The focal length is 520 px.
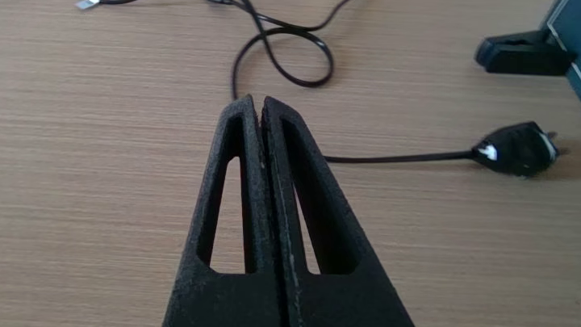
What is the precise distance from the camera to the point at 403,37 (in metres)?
0.41

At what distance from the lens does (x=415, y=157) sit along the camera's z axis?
1.102 feet

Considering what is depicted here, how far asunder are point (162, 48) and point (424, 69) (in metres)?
0.19

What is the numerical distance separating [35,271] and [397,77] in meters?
0.27

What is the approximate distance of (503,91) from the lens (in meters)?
0.39

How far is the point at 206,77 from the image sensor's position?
35.5cm

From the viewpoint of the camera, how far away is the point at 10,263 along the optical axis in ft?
0.82

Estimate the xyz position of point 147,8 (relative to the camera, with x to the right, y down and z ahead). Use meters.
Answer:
(-0.114, -0.122, 0.396)

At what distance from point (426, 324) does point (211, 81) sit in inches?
7.77

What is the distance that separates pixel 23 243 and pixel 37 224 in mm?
12

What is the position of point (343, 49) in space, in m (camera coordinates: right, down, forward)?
(0.037, -0.085, 0.396)

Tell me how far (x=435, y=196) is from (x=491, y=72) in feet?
0.43

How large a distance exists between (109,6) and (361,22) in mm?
200

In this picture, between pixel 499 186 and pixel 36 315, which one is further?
pixel 499 186

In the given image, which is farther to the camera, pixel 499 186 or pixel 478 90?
pixel 478 90

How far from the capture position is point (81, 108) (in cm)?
32.2

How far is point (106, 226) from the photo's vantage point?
27.2 cm

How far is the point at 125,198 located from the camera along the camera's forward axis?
0.28 m

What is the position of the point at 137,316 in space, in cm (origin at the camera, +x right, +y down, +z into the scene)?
(-7.3, 7.2, 24.5)

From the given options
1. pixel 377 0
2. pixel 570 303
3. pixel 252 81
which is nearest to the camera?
pixel 570 303

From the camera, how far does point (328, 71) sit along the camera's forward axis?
0.38 m

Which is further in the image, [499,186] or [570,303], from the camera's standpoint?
[499,186]

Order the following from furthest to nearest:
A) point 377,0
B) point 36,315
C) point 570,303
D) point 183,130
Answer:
point 377,0, point 183,130, point 570,303, point 36,315
